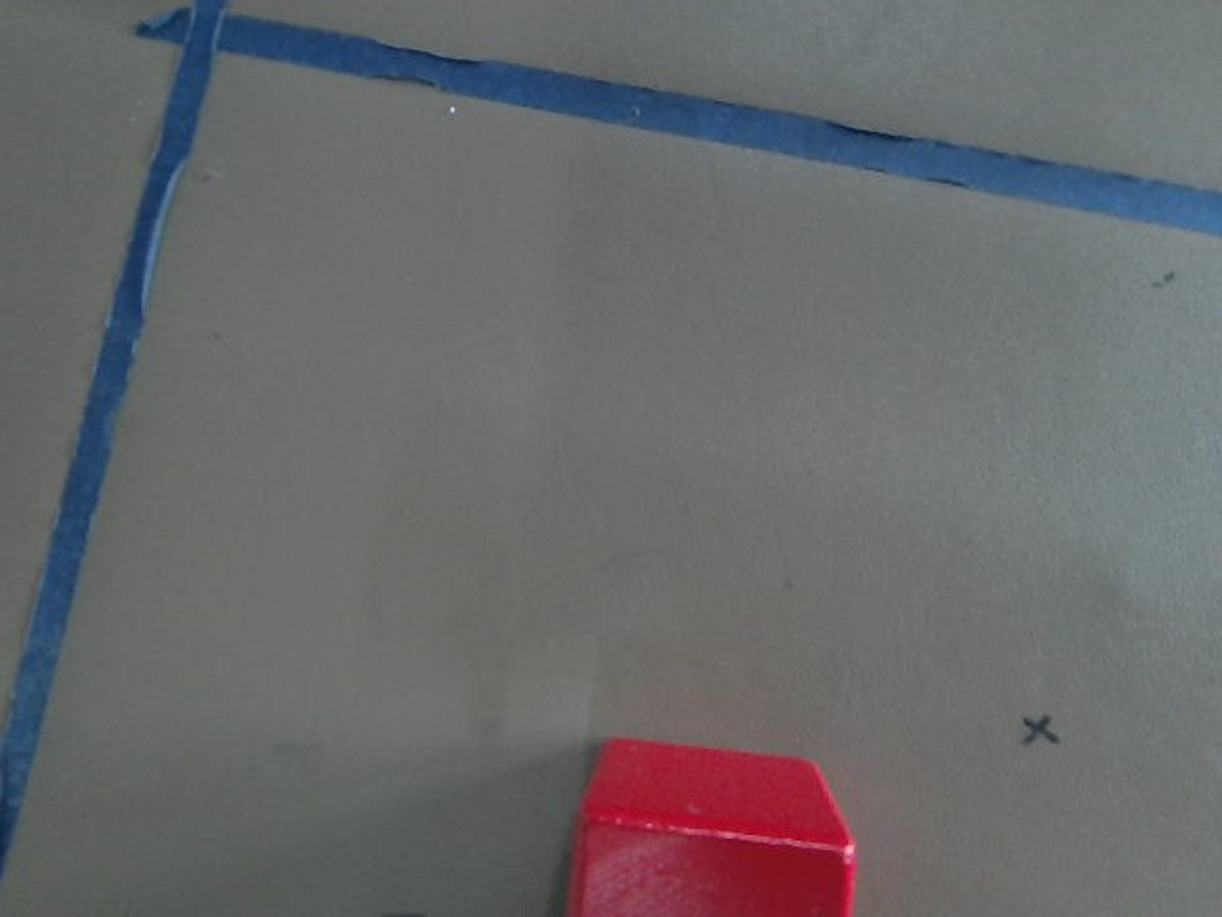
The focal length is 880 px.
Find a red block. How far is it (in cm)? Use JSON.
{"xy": [690, 831], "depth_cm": 15.6}
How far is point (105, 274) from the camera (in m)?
0.224
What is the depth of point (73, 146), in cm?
22.6
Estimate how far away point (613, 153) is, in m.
0.216
